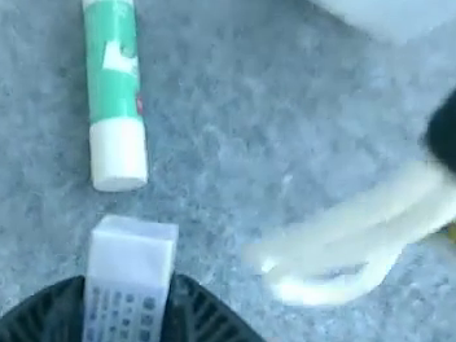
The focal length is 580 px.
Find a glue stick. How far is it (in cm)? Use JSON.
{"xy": [115, 106], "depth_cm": 21.0}
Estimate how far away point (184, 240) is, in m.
0.214
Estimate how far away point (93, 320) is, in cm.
11.6
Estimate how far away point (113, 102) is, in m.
0.210
